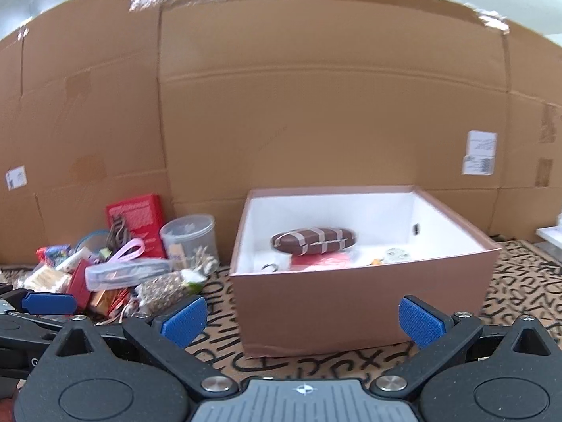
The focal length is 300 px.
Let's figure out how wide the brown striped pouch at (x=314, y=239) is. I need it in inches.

About 1.6 inches across.

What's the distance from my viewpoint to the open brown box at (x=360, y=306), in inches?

About 11.5 inches from the camera.

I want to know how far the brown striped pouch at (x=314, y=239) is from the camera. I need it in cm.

Roughly 44.4 centimeters.

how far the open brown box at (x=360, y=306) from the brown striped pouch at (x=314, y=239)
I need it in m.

Close to 0.170 meters.

